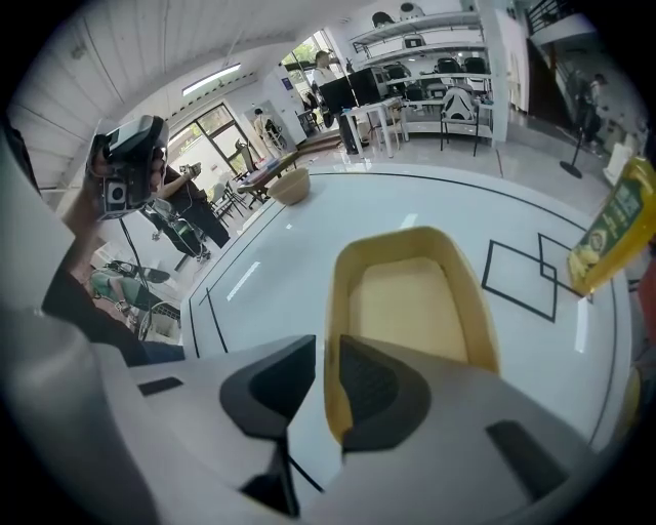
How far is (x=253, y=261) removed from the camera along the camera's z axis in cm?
29.5

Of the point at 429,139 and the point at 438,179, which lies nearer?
the point at 438,179

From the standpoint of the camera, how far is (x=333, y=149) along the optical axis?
120.69 inches

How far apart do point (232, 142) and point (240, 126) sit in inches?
19.90

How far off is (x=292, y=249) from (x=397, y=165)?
0.274 meters

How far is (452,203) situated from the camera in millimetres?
177

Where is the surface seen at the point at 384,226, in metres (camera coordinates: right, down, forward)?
(0.080, -0.049, 0.206)

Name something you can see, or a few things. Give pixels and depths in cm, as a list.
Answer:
- tan container [410, 297]: 13.3 cm

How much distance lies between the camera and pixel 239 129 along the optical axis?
3.307 metres

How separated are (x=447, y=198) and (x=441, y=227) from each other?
6.1 centimetres

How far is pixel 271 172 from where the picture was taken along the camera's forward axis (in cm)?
135.1

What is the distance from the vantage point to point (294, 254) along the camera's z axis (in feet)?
0.832

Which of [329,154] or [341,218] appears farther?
[329,154]

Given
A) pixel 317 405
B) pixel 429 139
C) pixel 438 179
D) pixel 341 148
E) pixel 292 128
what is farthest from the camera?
pixel 292 128

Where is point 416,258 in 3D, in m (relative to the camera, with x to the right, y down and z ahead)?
(0.089, -0.002, 0.143)

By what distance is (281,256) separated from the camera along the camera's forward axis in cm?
26.6

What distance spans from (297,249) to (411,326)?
19.9 cm

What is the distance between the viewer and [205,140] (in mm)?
2900
